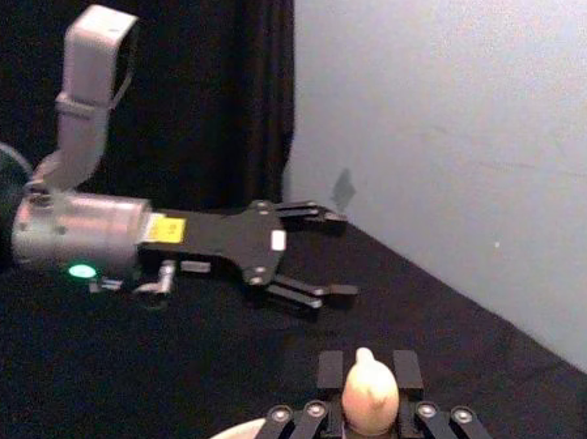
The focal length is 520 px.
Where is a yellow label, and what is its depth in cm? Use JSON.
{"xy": [167, 229], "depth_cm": 35.6}
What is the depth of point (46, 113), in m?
0.842
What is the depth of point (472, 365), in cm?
47.3
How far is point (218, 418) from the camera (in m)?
0.381
